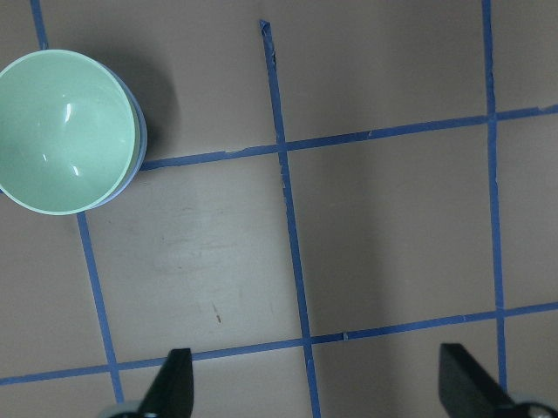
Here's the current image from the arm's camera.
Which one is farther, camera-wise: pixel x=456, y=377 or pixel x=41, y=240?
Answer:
Pixel x=41, y=240
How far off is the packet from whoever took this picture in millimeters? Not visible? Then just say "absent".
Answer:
absent
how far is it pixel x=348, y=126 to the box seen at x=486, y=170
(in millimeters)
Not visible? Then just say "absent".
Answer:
absent
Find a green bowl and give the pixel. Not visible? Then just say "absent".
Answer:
x=60, y=131
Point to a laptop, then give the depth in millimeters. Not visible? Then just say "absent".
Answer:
absent
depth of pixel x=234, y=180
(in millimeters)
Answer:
465 millimeters
